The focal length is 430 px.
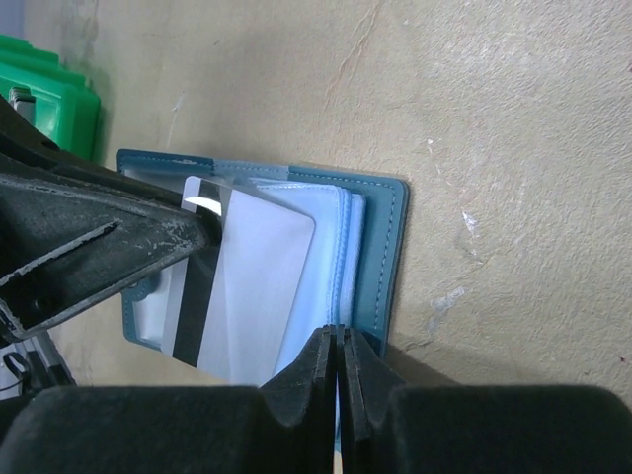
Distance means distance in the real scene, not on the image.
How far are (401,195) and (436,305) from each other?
0.037 metres

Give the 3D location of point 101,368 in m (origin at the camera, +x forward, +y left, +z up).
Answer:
(0.376, 0.184, -0.113)

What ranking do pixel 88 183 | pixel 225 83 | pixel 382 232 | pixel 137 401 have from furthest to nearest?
pixel 225 83
pixel 88 183
pixel 382 232
pixel 137 401

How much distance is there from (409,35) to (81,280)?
0.154 m

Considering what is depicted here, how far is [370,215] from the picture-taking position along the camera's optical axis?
5.74 inches

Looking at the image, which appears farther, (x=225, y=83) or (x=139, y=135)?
(x=139, y=135)

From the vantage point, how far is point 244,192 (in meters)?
0.171

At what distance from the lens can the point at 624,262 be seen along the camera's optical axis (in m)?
0.094

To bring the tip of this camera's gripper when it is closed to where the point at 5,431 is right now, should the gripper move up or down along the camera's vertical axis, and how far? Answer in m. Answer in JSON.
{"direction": "down", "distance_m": 0.165}

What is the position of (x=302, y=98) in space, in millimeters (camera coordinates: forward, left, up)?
(176, 5, 57)

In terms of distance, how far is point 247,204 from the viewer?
168mm

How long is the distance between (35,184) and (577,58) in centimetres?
17.4

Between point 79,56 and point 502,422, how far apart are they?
47.0 centimetres

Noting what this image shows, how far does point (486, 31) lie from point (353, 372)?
0.100m

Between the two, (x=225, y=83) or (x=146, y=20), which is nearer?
(x=225, y=83)

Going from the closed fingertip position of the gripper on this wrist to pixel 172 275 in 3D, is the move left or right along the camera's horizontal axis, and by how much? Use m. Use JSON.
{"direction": "left", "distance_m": 0.070}

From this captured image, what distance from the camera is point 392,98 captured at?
0.143 m

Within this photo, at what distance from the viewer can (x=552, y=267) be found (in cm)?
10.6

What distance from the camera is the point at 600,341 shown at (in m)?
0.098

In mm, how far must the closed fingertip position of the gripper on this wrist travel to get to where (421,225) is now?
43

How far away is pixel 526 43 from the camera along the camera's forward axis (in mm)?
110

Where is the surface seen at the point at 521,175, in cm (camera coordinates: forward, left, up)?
(11.1, -5.5, 1.7)

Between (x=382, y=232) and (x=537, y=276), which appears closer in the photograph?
(x=537, y=276)

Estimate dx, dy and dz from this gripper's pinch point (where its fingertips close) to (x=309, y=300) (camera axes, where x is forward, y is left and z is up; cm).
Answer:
(1.3, 1.0, 0.4)

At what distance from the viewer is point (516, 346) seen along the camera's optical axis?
11.3 cm

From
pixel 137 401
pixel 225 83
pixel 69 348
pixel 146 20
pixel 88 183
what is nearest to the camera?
pixel 137 401

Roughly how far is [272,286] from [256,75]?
99 mm
